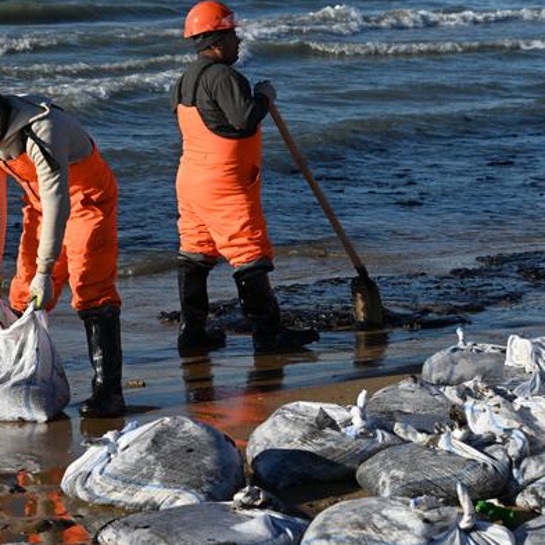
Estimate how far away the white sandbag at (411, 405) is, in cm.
1206.2
